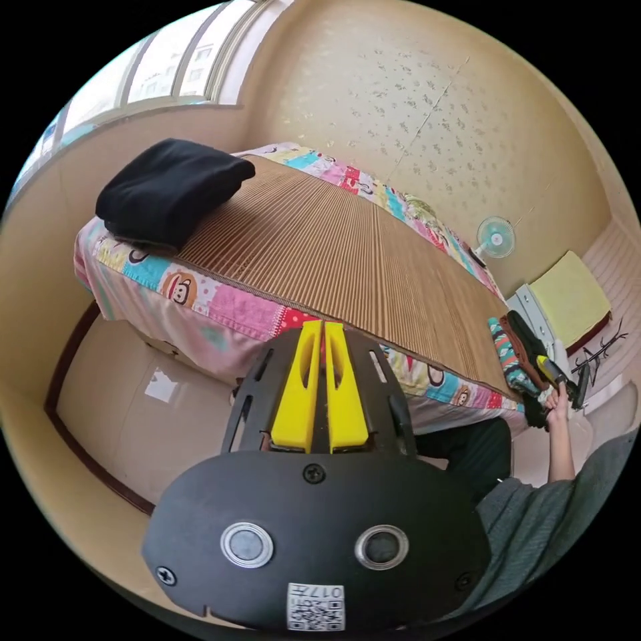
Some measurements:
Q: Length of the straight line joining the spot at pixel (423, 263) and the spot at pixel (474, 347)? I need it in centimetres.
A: around 42.5 centimetres
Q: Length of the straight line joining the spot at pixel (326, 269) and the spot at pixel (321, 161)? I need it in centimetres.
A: around 125.6 centimetres
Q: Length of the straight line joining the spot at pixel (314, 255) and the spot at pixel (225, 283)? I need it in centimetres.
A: around 24.2 centimetres
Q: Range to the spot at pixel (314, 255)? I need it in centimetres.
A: around 47.0 centimetres
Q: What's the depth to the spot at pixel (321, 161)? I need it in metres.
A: around 1.082 metres
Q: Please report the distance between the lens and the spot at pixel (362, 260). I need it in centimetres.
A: around 54.9 centimetres
